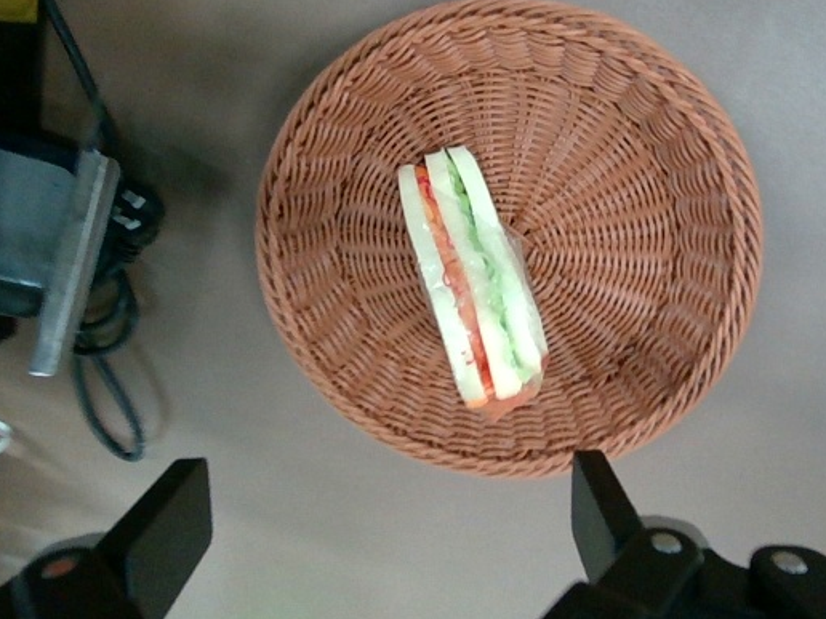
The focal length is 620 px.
Operator: From one position equally far from both, which of the basket at pixel (617,168) or the sandwich would still fit entirely in the frame at a tighter zoom?
Robot: the sandwich
Operator: If a gripper is opened to exactly fit the basket at pixel (617,168) and then used on the sandwich, would the opening be too wide or too narrow?
Robot: too wide
